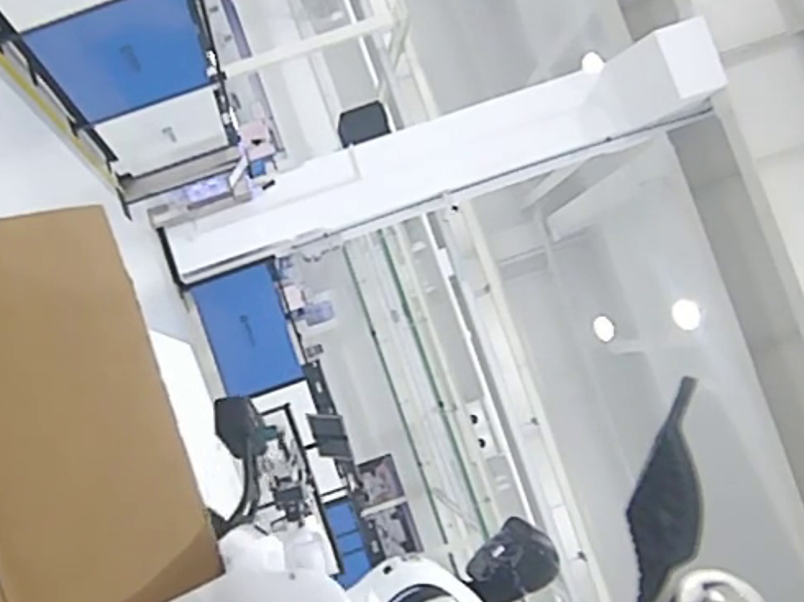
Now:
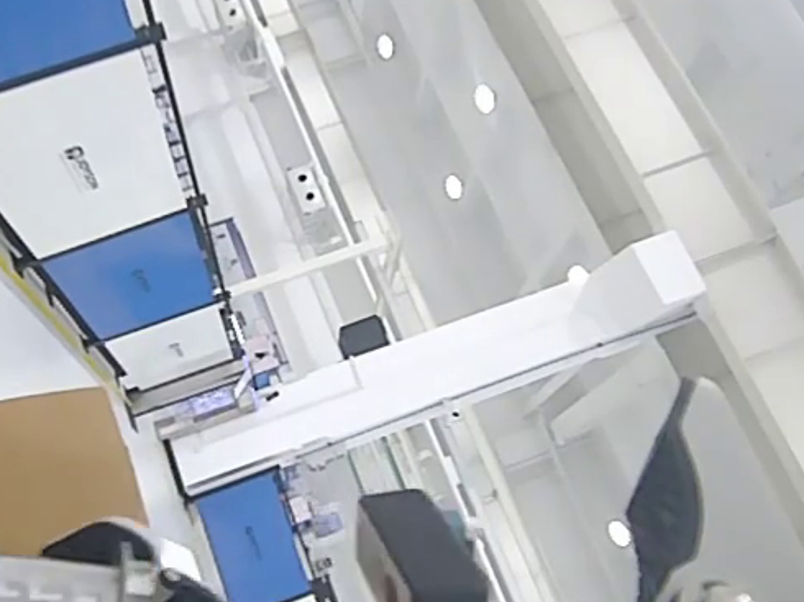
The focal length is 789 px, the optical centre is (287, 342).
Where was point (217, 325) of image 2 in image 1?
[211, 108]
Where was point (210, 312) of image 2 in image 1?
[204, 94]
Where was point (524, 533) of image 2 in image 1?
[512, 326]
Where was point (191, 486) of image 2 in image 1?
[185, 274]
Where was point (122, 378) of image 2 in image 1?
[113, 163]
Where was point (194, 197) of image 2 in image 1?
out of view
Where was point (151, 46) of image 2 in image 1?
out of view
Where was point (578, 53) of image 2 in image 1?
out of view
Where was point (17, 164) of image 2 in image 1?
out of view
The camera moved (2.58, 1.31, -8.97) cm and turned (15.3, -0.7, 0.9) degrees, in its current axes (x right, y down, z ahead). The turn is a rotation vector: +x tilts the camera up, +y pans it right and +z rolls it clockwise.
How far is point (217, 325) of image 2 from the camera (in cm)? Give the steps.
In image 1: (211, 108)
Lens distortion: small
With the camera's turn undone = (211, 108) rotated by (-15.3, 0.7, -0.9) degrees = (222, 326)
Parallax in x = 222 − 217 = 5 px, too small to triangulate
Depth ≈ 554.7 cm
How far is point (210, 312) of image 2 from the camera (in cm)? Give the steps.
In image 1: (204, 94)
Lens distortion: small
With the camera's turn undone = (204, 94) rotated by (-15.3, 0.7, -0.9) degrees = (215, 314)
Parallax in x = 215 − 210 = 5 px, too small to triangulate
Depth ≈ 534.9 cm
